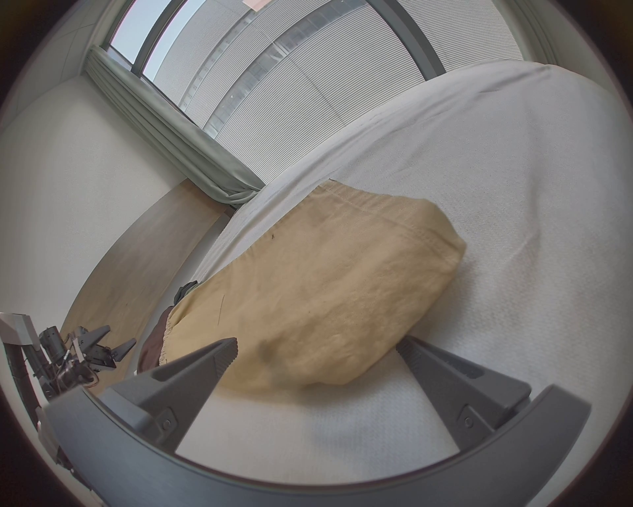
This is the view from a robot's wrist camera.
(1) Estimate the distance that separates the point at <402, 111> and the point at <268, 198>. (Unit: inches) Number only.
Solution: 21.9
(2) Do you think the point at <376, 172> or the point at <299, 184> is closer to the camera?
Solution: point at <376, 172>
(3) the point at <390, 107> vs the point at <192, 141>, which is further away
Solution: point at <192, 141>
